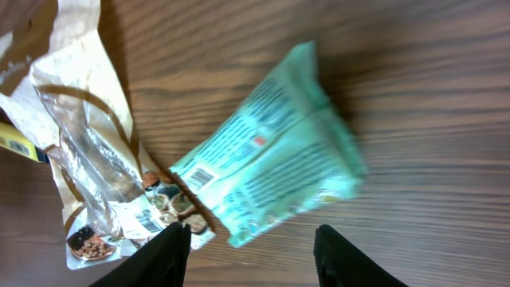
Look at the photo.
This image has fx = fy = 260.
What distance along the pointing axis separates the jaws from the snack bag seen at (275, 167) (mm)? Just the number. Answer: 47
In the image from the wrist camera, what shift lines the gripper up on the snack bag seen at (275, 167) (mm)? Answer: right by 12; up by 3
